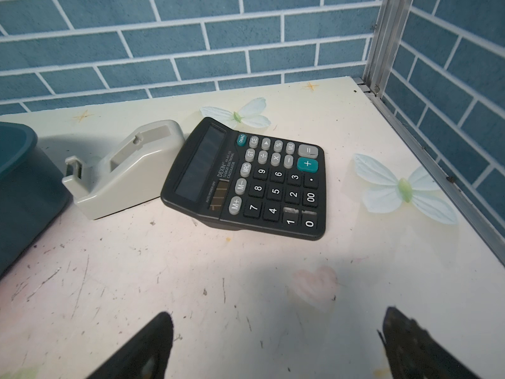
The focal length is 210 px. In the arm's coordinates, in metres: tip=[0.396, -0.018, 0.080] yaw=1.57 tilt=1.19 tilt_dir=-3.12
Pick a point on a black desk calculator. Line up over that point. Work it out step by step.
Black desk calculator: pixel (251, 178)
Spot straight below the gripper: (277, 348)
Gap right in the image ≈ -0.023 m
Gap up in the image ≈ 0.129 m
Image right, in the arm's axes = (cos(yaw), sin(yaw)) = (cos(1.57), sin(1.57)) = (0.001, 1.000)
Image up, in the arm's axes = (-sin(yaw), cos(yaw)) = (-1.000, 0.001)
Move = gap right * image right + gap up * image up = -0.023 * (0.001, 1.000) + 0.129 * (-1.000, 0.001) = (-0.129, -0.023) m
Target = tip + move = (0.396, -0.018) + (-0.129, -0.023) = (0.267, -0.041) m
Length of the move = sqrt((-0.129)^2 + (-0.023)^2) = 0.131 m
Lined up before moving (within 0.02 m)? 0.131 >= 0.02, so no
